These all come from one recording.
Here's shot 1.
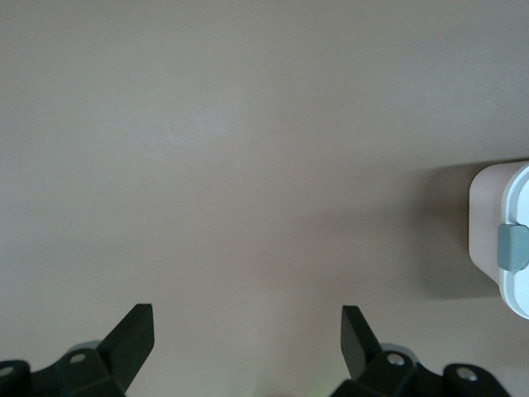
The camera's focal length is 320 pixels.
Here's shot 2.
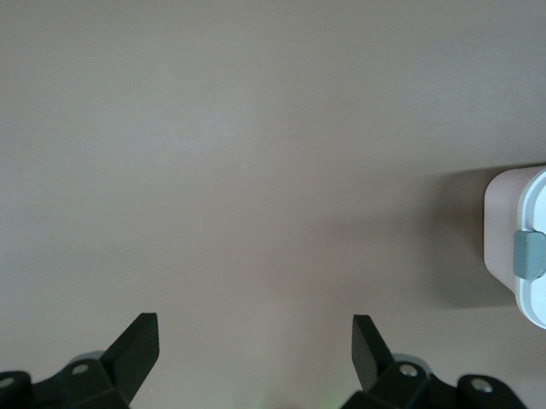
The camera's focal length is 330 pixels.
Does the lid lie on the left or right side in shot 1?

right

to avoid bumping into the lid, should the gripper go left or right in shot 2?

left

